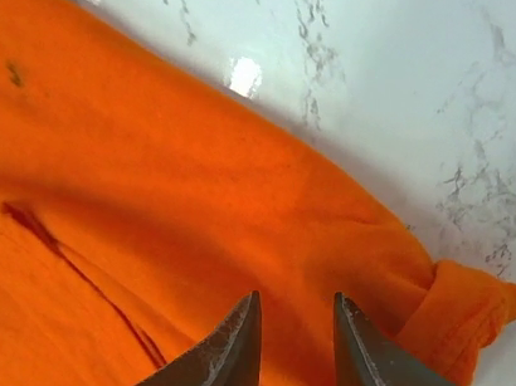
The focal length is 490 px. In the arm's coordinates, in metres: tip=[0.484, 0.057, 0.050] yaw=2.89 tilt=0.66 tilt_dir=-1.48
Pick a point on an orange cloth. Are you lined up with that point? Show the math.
Orange cloth: at (96, 203)
Going straight down, the gripper lands at: (312, 285)
Offset right in the picture: about -0.090 m
Offset up in the picture: about 0.023 m
Picture right, in the arm's axes = (cos(yaw), sin(yaw)) = (cos(2.89), sin(2.89)) = (-0.969, 0.249)
Picture up, in the arm's axes = (-sin(yaw), cos(yaw)) = (-0.249, -0.969)
Move = offset right * picture right + offset up * picture up = -0.090 * (-0.969, 0.249) + 0.023 * (-0.249, -0.969) = (0.081, -0.045) m
Target = tip + move = (0.484, 0.057) + (0.081, -0.045) = (0.565, 0.012) m
Length of the move = sqrt(0.081^2 + (-0.045)^2) = 0.093 m
Lined up (within 0.02 m)? 0.093 >= 0.02, so no
